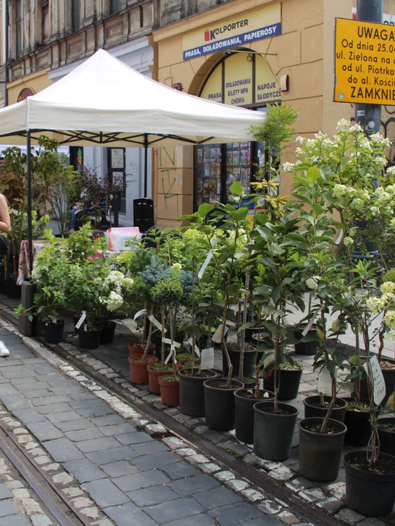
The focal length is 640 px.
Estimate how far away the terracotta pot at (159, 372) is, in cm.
497.7
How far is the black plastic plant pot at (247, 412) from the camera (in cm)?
404.3
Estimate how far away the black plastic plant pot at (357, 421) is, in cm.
402.3
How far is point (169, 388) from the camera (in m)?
4.73
